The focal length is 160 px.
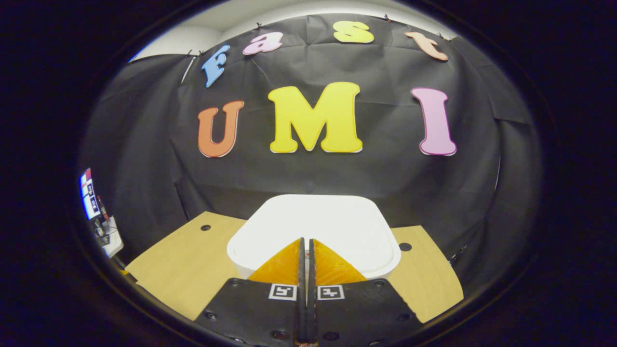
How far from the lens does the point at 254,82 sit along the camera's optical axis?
0.54 m

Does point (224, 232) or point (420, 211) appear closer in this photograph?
point (420, 211)

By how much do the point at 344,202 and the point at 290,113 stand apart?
1.416 ft

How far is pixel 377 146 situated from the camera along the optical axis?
0.50m

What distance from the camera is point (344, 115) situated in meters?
0.50

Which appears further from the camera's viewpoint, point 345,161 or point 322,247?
point 345,161

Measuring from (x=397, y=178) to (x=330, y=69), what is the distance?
55.2 cm

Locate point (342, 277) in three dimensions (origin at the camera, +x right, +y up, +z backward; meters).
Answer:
(0.022, -0.076, -0.081)

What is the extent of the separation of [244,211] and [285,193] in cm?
26.9

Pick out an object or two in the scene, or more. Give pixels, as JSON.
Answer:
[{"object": "lid", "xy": [313, 226]}]

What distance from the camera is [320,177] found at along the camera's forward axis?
1.874ft

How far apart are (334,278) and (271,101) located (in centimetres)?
64.5

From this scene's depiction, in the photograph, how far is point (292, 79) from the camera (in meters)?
0.50

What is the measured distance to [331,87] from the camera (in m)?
0.48

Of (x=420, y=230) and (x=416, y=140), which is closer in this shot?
(x=416, y=140)

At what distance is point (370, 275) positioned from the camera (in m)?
0.11

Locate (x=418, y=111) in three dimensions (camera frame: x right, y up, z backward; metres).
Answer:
(0.399, 0.277, -0.412)

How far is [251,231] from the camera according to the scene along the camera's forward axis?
0.19 meters
